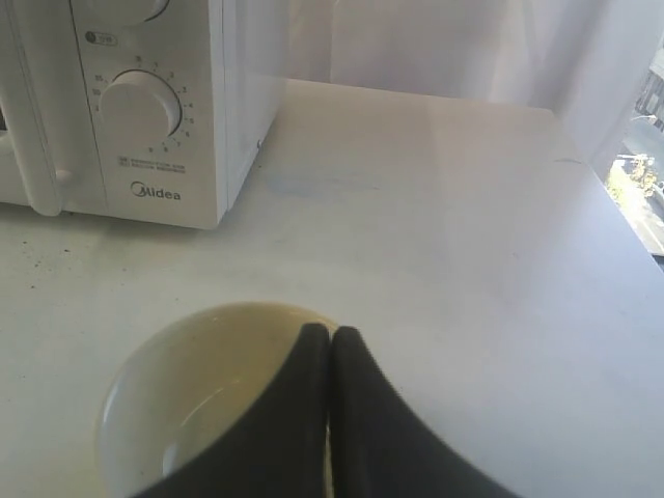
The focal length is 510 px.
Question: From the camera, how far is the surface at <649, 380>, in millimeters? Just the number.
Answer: 331

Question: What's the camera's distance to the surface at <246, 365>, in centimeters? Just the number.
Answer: 29.8

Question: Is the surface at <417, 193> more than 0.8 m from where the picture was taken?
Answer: No.

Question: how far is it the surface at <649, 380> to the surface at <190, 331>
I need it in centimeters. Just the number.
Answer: 28.9

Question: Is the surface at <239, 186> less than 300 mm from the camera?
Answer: No.

